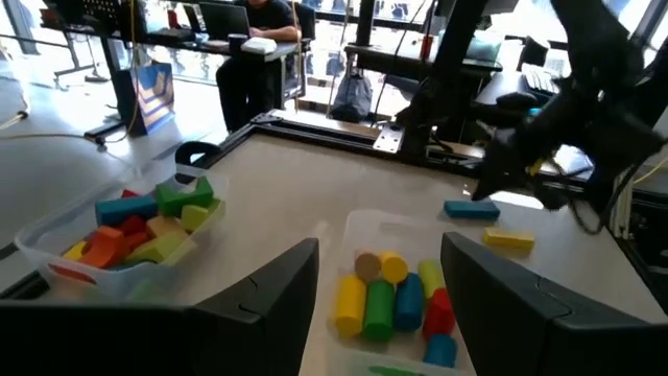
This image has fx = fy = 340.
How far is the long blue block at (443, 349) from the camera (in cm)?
31.7
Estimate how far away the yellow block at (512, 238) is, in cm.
49.6
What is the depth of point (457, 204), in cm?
57.8
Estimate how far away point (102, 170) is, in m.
2.24
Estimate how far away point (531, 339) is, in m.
0.06
